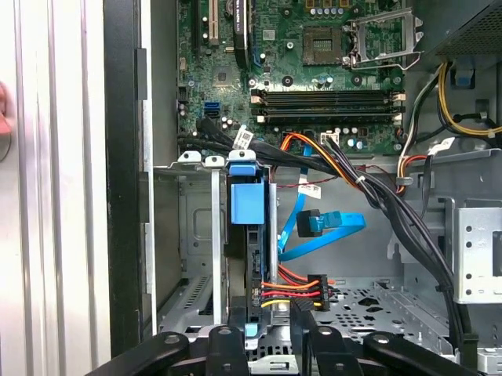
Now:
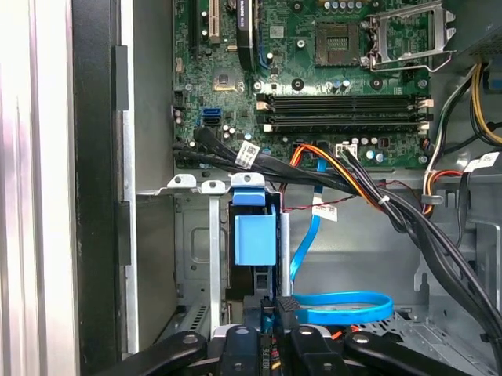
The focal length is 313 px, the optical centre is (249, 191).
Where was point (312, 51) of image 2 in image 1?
[300, 51]
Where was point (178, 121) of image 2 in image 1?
[182, 113]
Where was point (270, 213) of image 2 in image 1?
[260, 182]
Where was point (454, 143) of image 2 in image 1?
[426, 133]
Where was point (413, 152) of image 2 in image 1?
[389, 140]
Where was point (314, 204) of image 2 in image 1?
[300, 183]
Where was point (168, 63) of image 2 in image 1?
[173, 62]
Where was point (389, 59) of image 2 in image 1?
[367, 59]
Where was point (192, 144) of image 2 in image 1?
[195, 134]
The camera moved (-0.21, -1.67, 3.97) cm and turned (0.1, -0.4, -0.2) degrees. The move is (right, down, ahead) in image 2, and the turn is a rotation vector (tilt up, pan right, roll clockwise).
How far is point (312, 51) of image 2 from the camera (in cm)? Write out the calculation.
Same point in image 1: (300, 51)
Lens distortion: small
Without the rotation = (300, 51) rotated by (-0.1, 0.4, 0.2) degrees = (303, 52)
Parallax in x = 303 - 312 = -9 px, too small to triangulate
Estimated depth ≈ 29.6 cm
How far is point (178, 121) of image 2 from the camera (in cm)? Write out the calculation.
Same point in image 1: (182, 113)
Lens distortion: small
Without the rotation = (182, 113) rotated by (-0.1, 0.4, 0.2) degrees = (185, 113)
Parallax in y = 113 - 121 = -8 px, too small to triangulate
Estimated depth ≈ 29.0 cm
